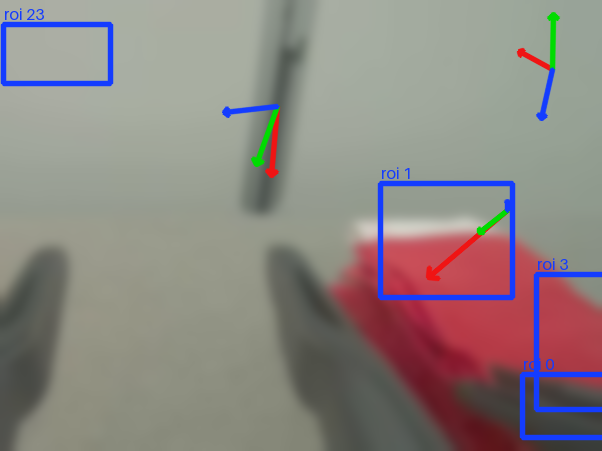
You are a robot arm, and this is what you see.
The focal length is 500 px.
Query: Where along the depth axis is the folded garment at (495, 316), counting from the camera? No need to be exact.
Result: 28 centimeters
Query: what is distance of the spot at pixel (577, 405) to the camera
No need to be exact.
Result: 23 centimeters
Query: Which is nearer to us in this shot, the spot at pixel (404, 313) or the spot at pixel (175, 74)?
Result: the spot at pixel (404, 313)
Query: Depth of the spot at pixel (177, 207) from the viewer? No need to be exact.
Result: 77 centimeters
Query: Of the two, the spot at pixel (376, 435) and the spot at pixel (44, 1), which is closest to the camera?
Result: the spot at pixel (376, 435)
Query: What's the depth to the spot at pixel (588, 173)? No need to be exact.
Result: 98 centimeters
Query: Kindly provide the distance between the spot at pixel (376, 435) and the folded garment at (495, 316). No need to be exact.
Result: 23 centimeters
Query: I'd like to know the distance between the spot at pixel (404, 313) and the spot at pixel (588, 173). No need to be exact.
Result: 84 centimeters
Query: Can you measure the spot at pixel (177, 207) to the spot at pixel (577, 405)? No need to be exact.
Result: 63 centimeters
